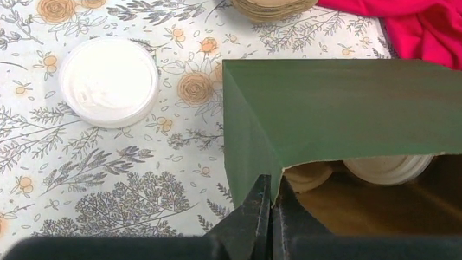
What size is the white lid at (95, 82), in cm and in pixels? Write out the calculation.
Real span: about 9.2 cm
Edge pixels: (60, 82), (157, 82)
Span in pixels = 157 - 60 = 97 px
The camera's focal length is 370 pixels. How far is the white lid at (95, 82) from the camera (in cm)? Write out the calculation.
Depth = focal length * real span / span in pixels = 370 * 9.2 / 97 = 35.1 cm
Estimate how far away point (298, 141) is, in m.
0.134
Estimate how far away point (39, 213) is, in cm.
35.7
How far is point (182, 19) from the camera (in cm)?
43.5
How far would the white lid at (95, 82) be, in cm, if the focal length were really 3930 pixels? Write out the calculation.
Depth = focal length * real span / span in pixels = 3930 * 9.2 / 97 = 372.7 cm
